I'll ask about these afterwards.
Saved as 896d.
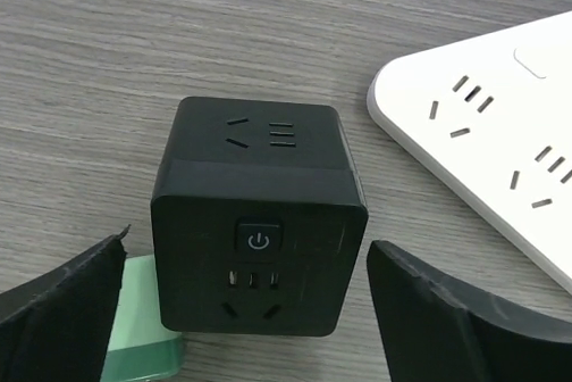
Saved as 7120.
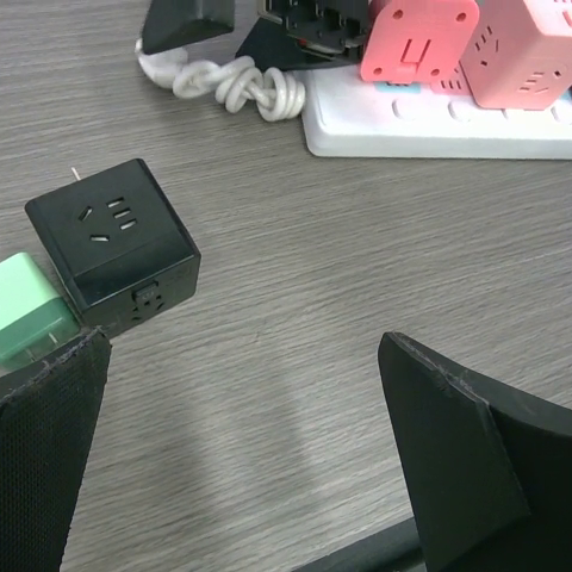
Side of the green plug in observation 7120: left.
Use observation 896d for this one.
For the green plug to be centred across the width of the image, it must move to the right.
